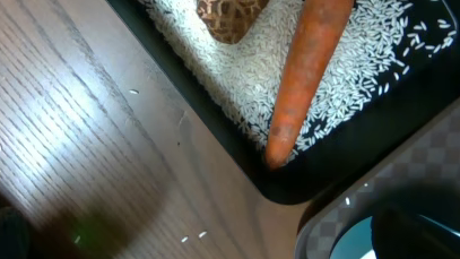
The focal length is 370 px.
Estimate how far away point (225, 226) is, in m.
0.283
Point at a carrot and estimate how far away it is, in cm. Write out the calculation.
Location: (329, 0)
Endpoints: (284, 65), (321, 77)
Size in pixels = √((321 - 284)² + (77 - 65)²) = 39 px
Real size ≈ 2.4 cm
Depth = focal length · real size / size in pixels = 370 · 2.4 / 39 = 22.8 cm
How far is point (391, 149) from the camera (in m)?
0.268
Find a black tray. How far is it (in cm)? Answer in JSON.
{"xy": [327, 167], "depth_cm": 25.0}
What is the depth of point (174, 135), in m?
0.265
